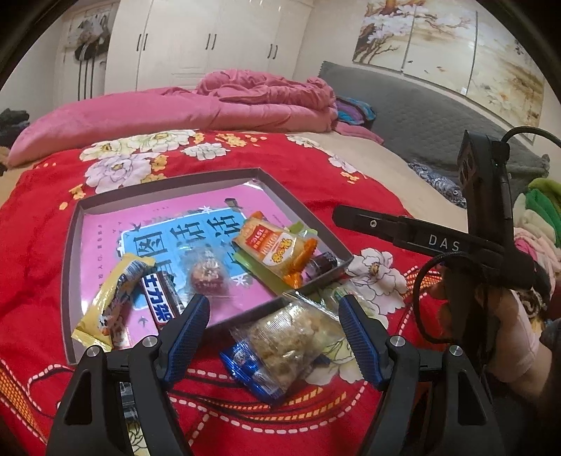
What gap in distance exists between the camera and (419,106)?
1.024m

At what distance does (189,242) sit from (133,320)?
11.2 centimetres

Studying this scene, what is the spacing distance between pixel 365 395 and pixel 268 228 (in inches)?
7.53

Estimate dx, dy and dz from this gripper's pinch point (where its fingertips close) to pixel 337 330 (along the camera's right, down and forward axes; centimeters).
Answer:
(4.7, 3.4, 2.0)

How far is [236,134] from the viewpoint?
53.3 centimetres

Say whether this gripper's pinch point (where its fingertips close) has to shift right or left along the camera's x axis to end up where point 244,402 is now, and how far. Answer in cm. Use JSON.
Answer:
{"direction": "left", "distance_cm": 2.4}

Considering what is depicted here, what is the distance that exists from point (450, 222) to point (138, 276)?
777 mm

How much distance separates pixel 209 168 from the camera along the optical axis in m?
0.369

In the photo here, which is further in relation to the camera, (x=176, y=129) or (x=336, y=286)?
(x=176, y=129)

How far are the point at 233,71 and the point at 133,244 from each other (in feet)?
3.293

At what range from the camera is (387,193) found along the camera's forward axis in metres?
0.444

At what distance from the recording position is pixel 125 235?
21.8 centimetres

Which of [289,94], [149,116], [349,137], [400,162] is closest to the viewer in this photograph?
[149,116]

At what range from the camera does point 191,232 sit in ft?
0.820

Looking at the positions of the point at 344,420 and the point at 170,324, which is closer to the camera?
the point at 170,324

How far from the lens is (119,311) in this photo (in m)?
0.144

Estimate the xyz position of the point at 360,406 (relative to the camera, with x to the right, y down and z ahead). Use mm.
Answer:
(74, 144, 137)

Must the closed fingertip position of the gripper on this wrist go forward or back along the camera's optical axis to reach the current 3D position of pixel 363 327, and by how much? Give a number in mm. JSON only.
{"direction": "back", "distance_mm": 47}

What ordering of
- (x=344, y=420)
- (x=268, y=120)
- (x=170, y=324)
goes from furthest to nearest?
1. (x=268, y=120)
2. (x=344, y=420)
3. (x=170, y=324)

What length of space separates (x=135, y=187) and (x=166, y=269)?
143 mm

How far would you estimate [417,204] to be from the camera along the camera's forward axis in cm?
53.1

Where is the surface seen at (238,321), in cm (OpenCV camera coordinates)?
(-2.9, 6.2, 15.7)

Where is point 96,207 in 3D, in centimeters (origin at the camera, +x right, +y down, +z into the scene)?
(-24.9, -4.6, 22.1)

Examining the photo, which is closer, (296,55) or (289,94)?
(289,94)

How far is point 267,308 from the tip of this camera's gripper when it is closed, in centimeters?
4.8

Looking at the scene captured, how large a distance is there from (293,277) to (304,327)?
58 mm

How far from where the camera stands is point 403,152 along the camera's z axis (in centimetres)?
121.1
